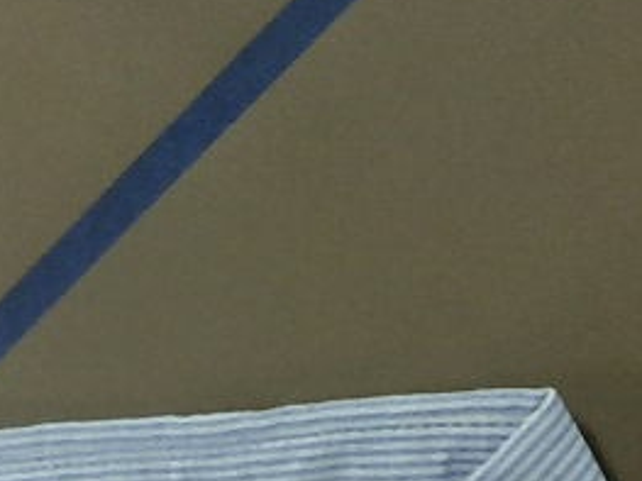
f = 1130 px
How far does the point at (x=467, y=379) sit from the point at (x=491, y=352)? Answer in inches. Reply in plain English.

The point at (x=467, y=379) lies at a distance from the point at (x=491, y=352) of about 0.3 inches.

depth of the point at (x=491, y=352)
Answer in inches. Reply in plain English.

Measured from the camera, the point at (x=491, y=352) is 8.8 inches away.

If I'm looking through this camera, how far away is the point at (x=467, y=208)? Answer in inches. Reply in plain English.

The camera's distance to the point at (x=467, y=208) comes out to 8.8 inches.

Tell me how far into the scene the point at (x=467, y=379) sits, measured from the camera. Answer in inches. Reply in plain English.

From the viewpoint of this photo, the point at (x=467, y=379) is 8.9 inches away.

